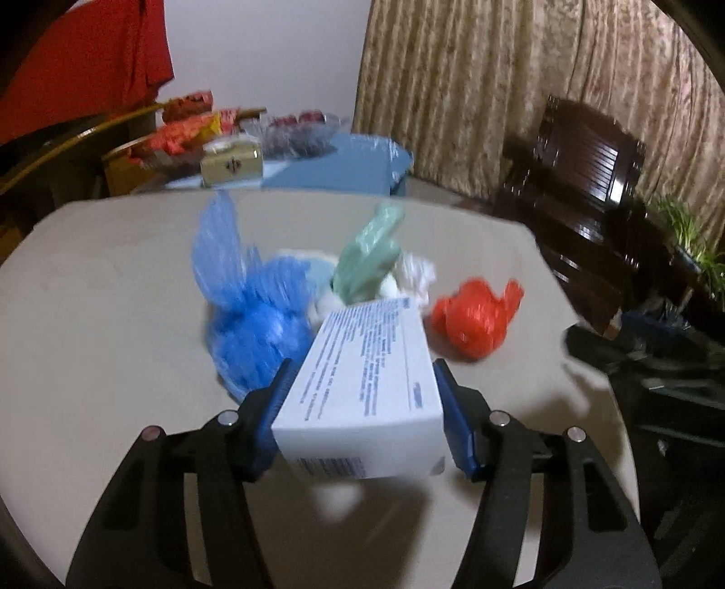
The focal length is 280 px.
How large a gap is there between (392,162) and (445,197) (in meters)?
1.18

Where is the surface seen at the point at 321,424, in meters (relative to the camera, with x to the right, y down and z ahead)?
(-0.012, 0.036, 0.072)

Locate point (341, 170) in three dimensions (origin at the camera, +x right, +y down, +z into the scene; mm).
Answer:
(-48, -261, 528)

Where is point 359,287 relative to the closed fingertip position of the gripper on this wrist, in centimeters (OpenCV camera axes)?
(-0.4, -4.2, 6.6)

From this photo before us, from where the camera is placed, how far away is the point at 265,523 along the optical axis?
0.11 metres

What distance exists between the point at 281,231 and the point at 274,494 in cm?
28.4

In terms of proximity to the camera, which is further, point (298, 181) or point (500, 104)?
point (500, 104)

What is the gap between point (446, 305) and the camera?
0.21 meters

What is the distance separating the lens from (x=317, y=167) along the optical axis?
0.53 meters

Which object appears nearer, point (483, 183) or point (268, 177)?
point (268, 177)

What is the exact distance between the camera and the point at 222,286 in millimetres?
151

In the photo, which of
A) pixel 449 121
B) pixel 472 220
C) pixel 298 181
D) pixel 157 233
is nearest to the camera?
pixel 157 233

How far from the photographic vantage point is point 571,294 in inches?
40.53

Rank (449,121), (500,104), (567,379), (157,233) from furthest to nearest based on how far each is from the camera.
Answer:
(449,121) → (500,104) → (157,233) → (567,379)

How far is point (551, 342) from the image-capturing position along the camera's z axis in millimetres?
231

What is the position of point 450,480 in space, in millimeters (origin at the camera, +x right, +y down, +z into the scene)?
(52, 112, 139)

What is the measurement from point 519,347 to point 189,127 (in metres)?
0.75

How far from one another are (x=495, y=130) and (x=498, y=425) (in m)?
2.15

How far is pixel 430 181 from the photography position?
2.09 m

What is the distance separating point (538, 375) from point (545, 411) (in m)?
0.04

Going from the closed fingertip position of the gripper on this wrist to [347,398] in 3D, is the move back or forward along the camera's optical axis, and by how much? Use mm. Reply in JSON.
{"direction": "back", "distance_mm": 47}

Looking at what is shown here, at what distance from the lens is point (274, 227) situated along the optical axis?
0.33 meters

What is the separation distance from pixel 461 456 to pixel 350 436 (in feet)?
0.11

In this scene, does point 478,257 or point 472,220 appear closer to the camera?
point 478,257

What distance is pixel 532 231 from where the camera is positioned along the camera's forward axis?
105.4 centimetres

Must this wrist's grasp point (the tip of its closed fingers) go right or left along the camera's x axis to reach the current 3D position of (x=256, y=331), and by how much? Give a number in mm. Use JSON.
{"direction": "left", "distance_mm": 67}

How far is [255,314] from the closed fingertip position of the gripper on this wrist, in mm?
81
